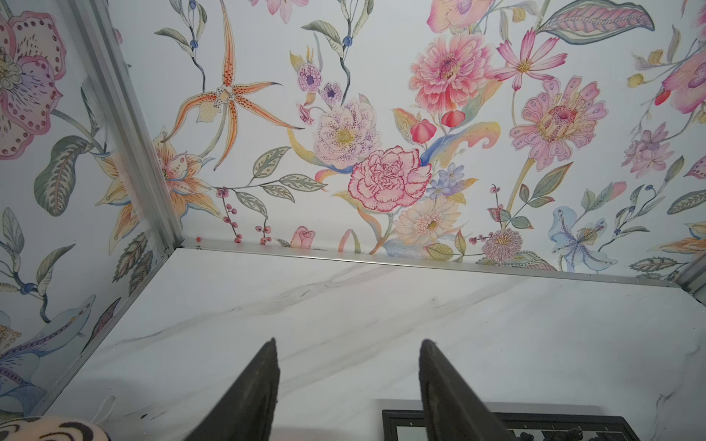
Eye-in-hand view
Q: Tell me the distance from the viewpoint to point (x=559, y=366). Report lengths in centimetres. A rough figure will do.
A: Depth: 39cm.
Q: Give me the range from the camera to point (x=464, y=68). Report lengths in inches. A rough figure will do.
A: I'd say 15in.
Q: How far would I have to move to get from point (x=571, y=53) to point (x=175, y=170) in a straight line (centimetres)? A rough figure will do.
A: Roughly 69cm in a straight line.
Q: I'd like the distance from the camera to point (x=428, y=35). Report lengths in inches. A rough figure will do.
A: It's 14in away.
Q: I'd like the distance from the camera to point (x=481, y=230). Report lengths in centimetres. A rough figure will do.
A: Roughly 55cm from the viewpoint.
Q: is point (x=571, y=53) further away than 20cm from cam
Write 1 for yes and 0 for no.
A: 1
